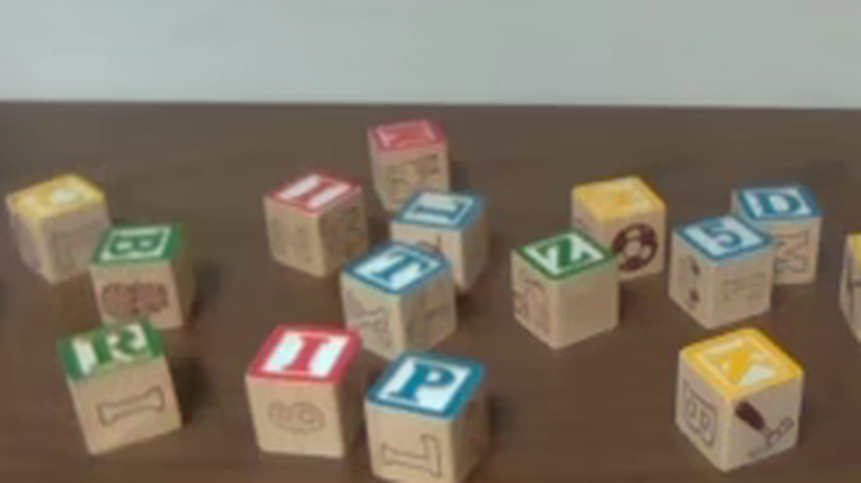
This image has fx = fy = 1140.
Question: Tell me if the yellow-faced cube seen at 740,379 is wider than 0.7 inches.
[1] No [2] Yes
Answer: [2]

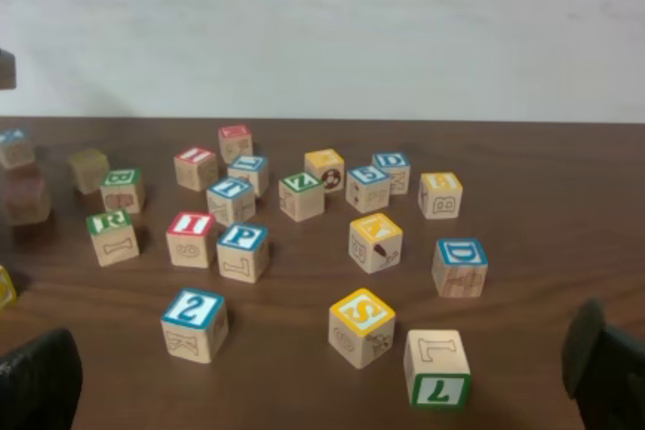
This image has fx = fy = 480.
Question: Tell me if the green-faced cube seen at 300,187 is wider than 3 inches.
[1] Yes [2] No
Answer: [2]

